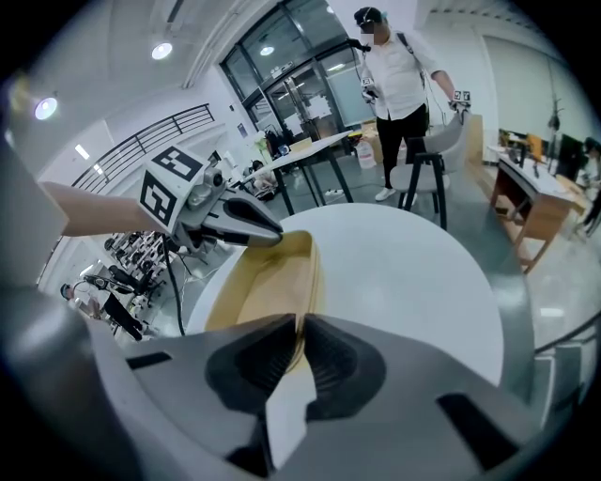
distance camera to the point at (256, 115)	332.6 cm
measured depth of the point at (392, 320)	13.1 cm
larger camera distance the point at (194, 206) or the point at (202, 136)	the point at (202, 136)
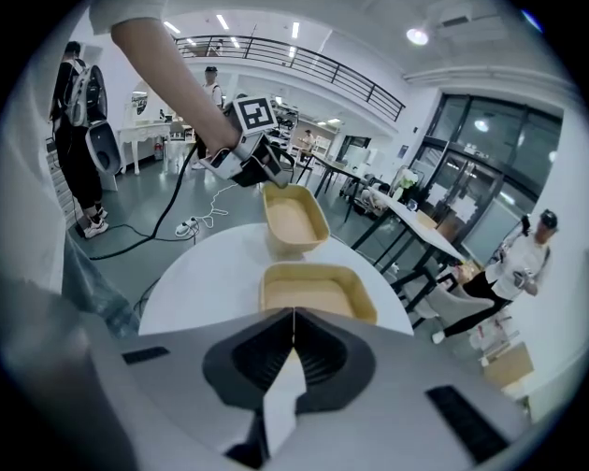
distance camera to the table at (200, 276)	20.5 cm
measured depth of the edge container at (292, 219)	30.9 cm
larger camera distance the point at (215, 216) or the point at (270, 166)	the point at (215, 216)
